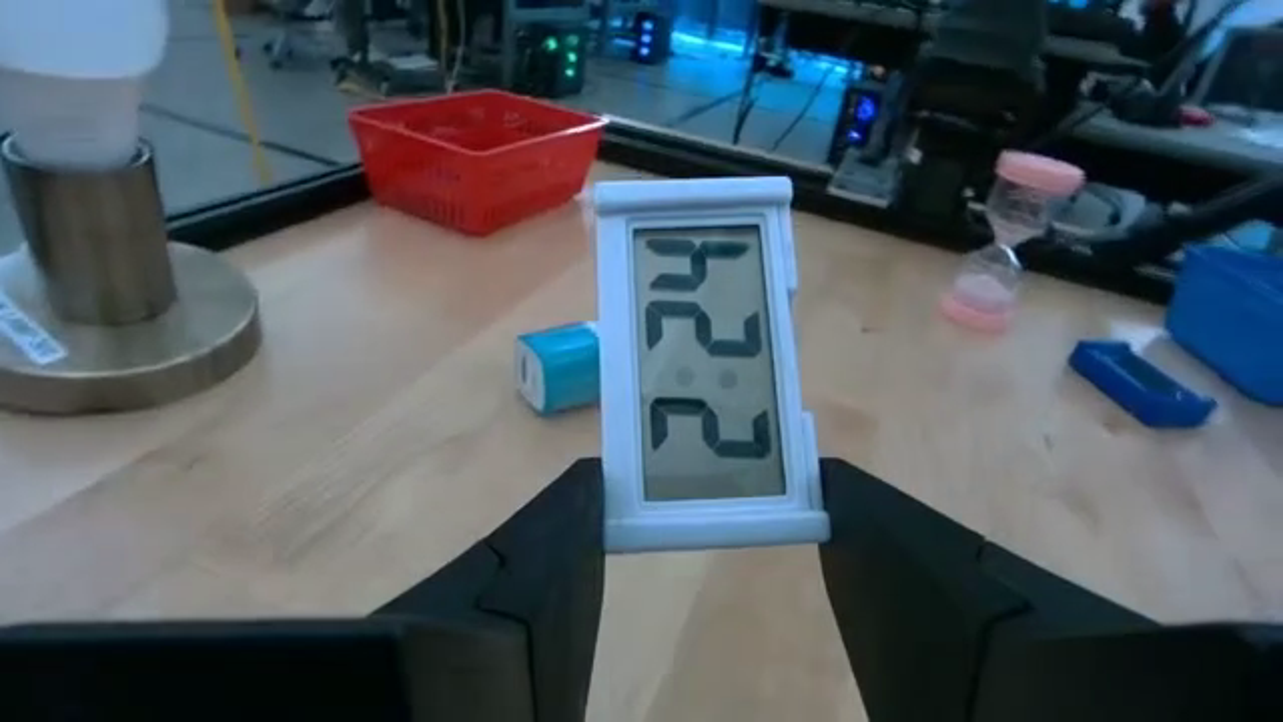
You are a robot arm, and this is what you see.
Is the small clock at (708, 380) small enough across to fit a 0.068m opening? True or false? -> True
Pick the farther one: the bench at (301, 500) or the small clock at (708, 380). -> The bench
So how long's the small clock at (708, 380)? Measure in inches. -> Approx. 2.3in
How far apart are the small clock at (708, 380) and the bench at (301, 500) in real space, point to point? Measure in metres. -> Approx. 0.165m
